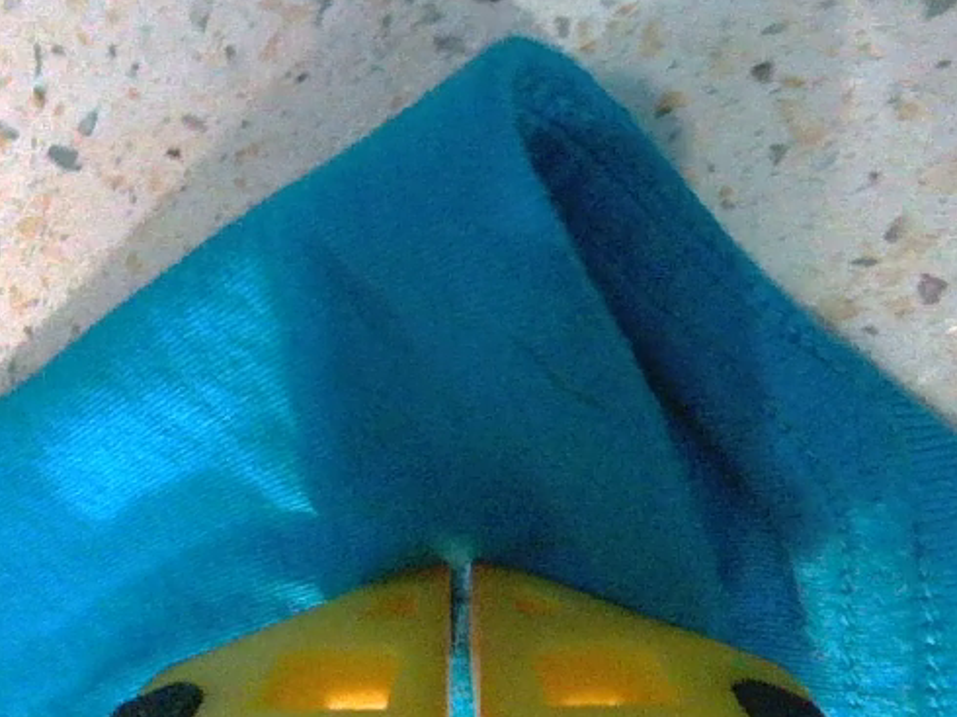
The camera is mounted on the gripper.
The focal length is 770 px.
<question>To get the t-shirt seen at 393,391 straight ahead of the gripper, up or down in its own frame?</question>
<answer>Up</answer>
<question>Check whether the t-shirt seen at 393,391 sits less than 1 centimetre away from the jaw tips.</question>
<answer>No</answer>
